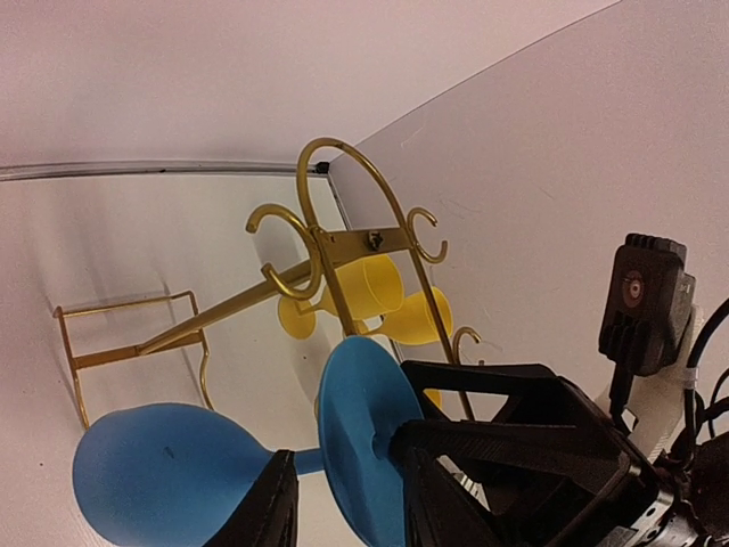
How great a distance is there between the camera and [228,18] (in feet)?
0.97

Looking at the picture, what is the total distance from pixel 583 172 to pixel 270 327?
552 mm

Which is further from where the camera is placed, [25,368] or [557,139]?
[557,139]

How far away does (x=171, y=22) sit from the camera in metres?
0.27

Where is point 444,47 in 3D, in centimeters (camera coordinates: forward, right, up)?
(48.8, 13.1, 31.6)

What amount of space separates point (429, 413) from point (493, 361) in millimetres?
592

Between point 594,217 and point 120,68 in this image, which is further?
point 594,217

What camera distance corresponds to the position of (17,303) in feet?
0.92

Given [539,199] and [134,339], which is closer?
[134,339]

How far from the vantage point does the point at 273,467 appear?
8.0 centimetres

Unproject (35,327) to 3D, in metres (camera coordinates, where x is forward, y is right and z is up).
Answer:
(0.290, -0.314, -0.060)

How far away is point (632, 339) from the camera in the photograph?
127mm

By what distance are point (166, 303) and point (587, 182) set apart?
64.6 centimetres

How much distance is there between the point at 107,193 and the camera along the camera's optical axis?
0.40 m

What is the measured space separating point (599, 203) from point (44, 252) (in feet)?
2.53

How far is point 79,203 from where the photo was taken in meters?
0.36

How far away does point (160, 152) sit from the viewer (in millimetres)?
469

